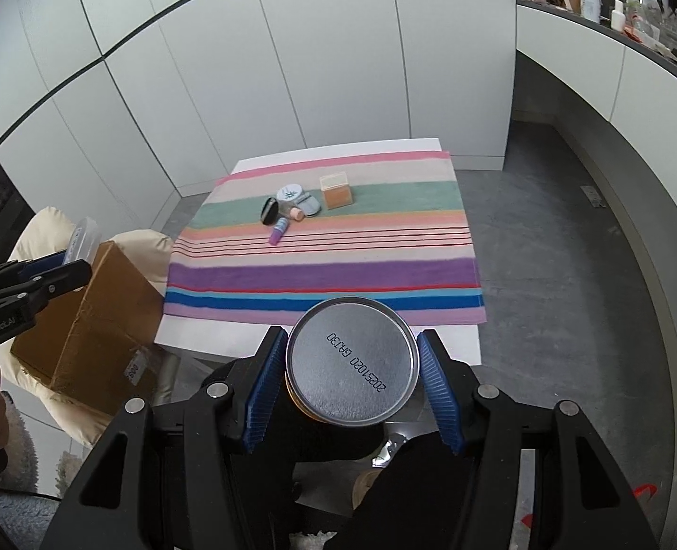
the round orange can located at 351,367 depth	10.4 centimeters.
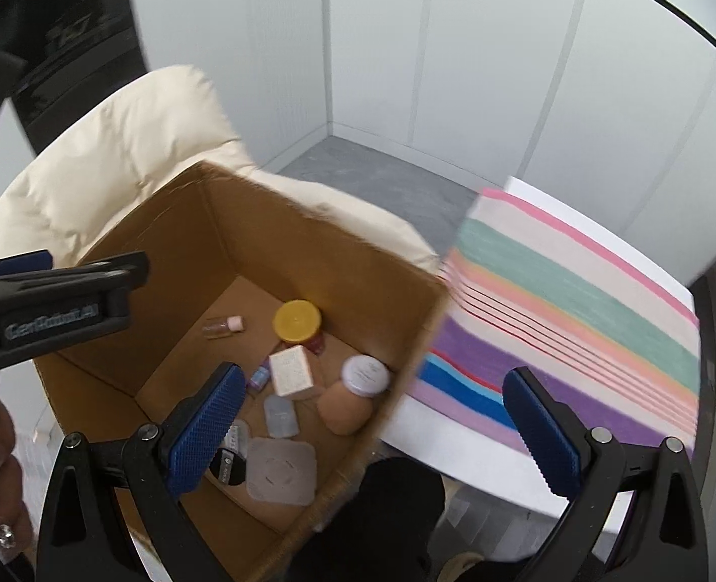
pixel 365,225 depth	38.3 centimeters.
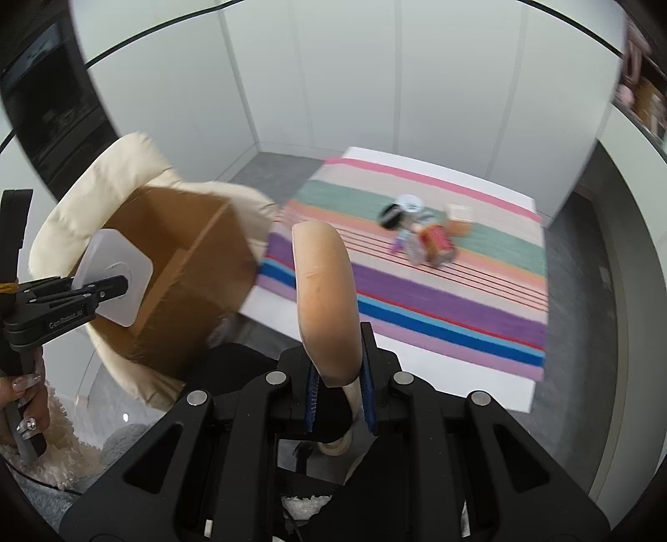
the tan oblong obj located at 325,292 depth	7.3 centimeters.
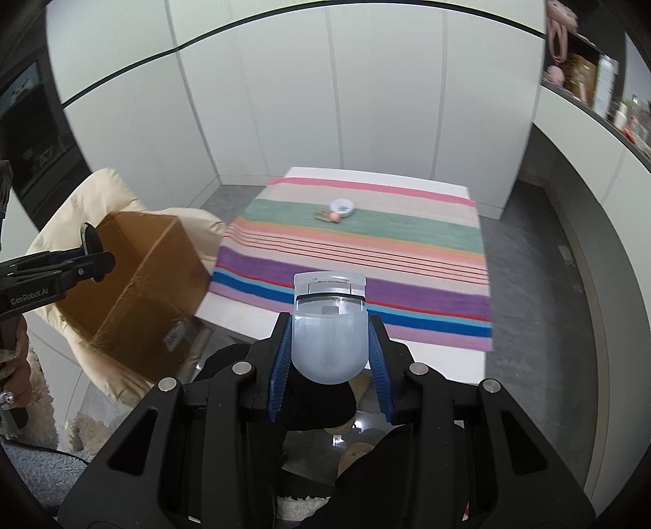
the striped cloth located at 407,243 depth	51.7 centimeters.
